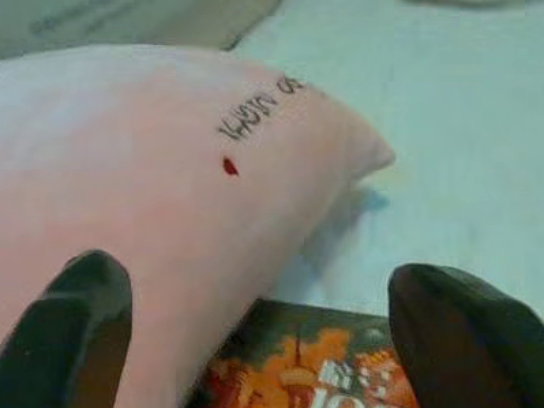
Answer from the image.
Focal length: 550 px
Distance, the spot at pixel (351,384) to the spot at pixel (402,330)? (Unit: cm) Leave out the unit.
14.0
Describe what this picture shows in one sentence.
A pale pink pillow with dark writing and a small red spot lies on a light surface, partly over a dark item with an orange printed design, with two dark gripper fingers at the bottom edges.
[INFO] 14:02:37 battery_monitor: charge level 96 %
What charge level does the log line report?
The log line reports a charge level of 96 %.
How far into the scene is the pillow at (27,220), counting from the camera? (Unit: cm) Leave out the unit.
19.6
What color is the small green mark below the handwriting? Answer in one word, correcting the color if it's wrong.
Red
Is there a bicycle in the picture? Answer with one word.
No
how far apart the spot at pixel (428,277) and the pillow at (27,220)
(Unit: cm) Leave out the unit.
15.4
